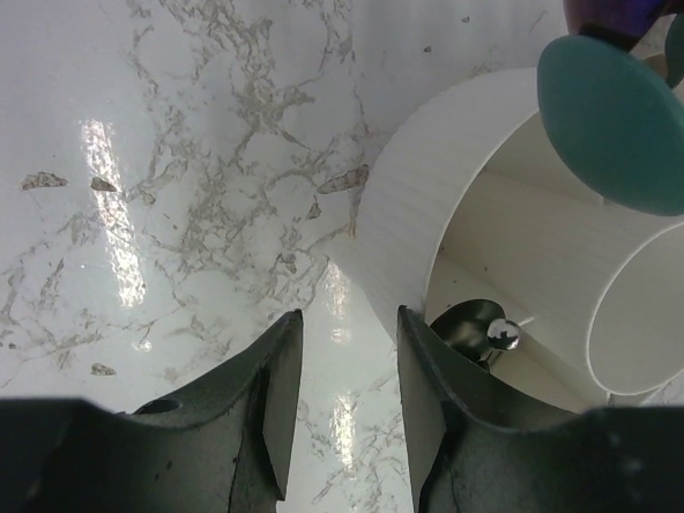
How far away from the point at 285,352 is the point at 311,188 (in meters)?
0.12

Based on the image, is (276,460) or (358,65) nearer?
(276,460)

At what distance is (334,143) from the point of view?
21.3 cm

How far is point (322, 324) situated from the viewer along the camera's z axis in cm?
24.5

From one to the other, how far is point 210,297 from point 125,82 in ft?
0.33

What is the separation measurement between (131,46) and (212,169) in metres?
0.06

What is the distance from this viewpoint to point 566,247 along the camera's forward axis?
0.15m

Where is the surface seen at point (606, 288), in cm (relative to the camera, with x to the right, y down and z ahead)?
(7.9, 0.9, 13.2)

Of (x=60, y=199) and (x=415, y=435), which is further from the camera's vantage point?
(x=60, y=199)

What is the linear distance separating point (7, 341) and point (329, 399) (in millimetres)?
161

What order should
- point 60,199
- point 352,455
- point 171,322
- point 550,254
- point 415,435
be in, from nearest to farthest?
point 415,435 < point 550,254 < point 60,199 < point 171,322 < point 352,455

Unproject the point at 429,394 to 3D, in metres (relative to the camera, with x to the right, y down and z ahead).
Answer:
(0.017, 0.027, 0.087)

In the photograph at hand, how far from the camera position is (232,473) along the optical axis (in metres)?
0.06

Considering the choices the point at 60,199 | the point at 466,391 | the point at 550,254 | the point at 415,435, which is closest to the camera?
the point at 466,391

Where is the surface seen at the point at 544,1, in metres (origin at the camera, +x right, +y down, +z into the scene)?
(0.099, -0.124, 0.218)

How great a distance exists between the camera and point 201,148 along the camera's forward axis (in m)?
0.20

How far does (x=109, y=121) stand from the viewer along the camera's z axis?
7.23 inches

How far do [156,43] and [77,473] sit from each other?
185 mm

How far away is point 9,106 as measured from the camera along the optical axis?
0.567 feet

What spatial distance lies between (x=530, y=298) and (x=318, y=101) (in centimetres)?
12.3

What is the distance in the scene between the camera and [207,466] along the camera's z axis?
0.174 feet

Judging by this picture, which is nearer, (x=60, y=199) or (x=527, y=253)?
(x=527, y=253)

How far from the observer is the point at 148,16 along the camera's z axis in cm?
17.5
